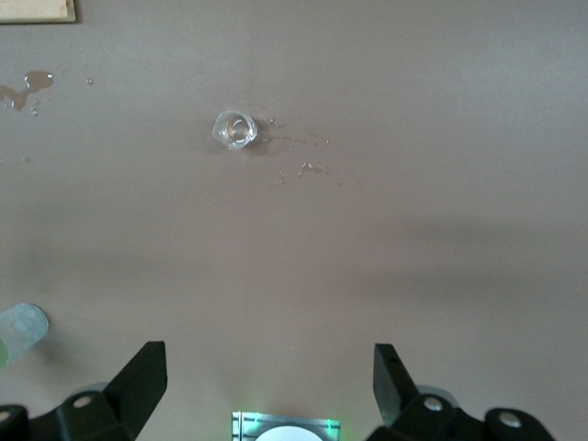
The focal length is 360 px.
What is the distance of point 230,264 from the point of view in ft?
1.858

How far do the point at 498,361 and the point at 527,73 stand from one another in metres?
0.448

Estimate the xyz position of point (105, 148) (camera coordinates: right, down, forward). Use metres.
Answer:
(-0.286, -0.110, 0.528)

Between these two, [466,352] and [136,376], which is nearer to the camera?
[136,376]

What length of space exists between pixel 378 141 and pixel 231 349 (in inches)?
16.41

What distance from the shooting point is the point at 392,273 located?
21.89 inches

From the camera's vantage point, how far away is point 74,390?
2.124ft

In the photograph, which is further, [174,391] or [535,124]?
[174,391]

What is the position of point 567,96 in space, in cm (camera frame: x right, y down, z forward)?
(36.6, -17.0, 47.6)

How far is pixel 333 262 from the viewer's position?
0.556 m

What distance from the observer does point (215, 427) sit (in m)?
0.654

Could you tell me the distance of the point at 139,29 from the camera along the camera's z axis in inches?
18.99

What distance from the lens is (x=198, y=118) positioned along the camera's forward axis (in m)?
0.509

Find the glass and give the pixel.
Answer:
[236, 129]

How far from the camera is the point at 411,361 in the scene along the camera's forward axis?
1.953ft

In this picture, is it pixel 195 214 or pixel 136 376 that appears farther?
pixel 195 214

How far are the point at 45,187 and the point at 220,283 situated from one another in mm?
309

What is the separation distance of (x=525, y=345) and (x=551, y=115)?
0.363 metres
